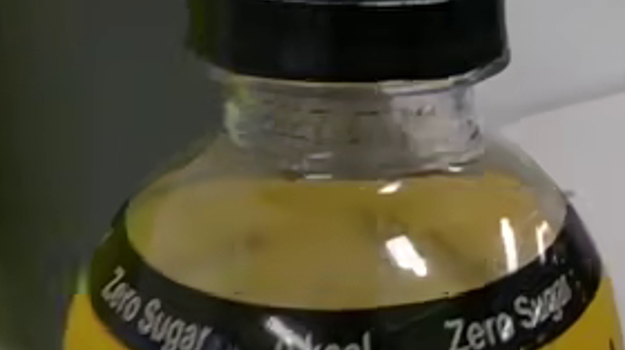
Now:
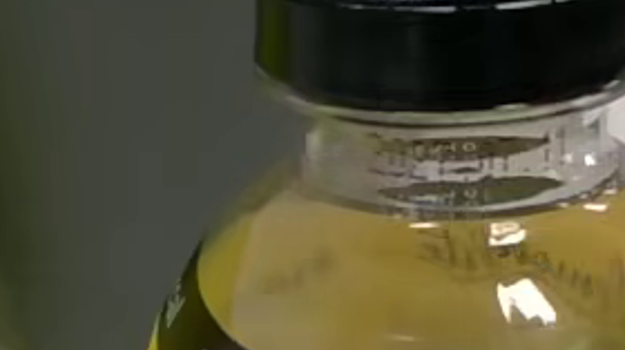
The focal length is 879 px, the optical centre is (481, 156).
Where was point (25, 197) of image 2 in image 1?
[35, 195]
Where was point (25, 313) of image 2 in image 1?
[23, 309]
